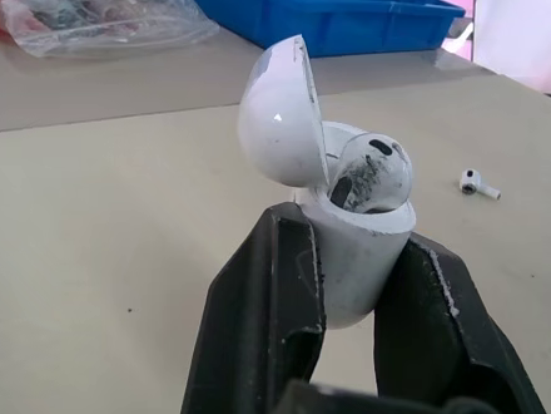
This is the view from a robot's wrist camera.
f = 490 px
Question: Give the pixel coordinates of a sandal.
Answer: no sandal in this image

Question: Give the pixel coordinates of the earbud case.
Answer: column 363, row 218

